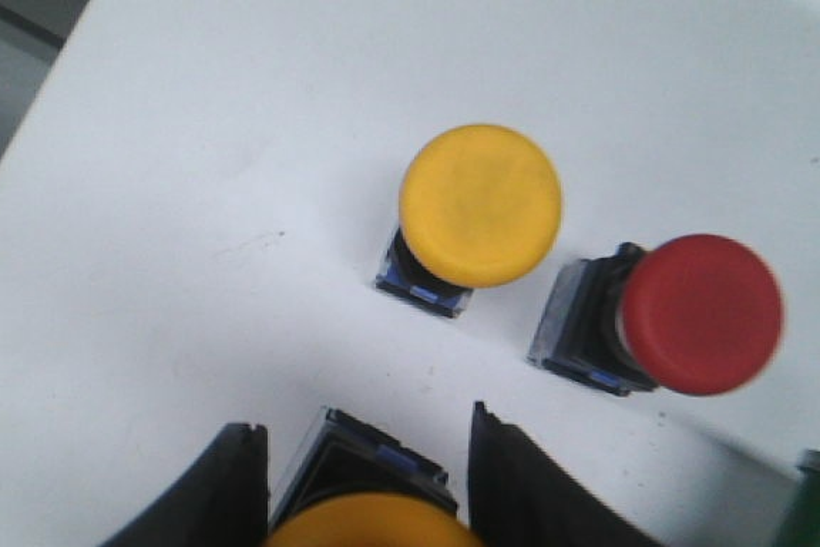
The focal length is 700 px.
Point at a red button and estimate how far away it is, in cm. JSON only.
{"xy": [701, 305], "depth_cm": 16.3}
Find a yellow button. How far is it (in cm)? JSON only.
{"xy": [480, 195], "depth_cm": 16.2}
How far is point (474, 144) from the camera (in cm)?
16.3
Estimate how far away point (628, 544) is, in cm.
8.3
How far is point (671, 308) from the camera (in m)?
0.163
